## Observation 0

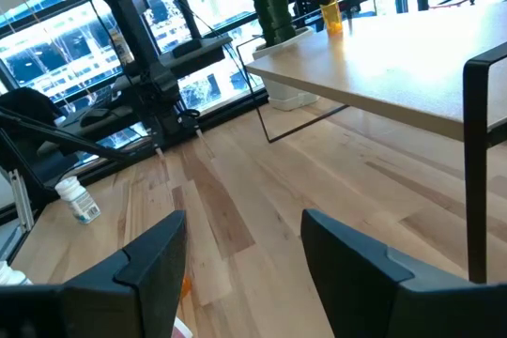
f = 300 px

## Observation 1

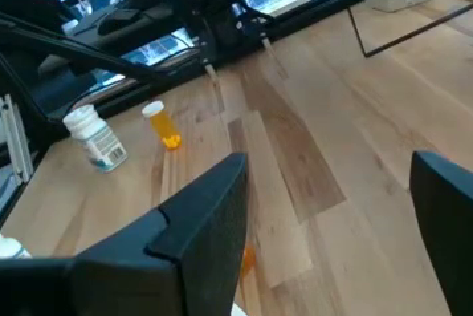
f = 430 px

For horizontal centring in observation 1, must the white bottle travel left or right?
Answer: Right
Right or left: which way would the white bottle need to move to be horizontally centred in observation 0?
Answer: Right
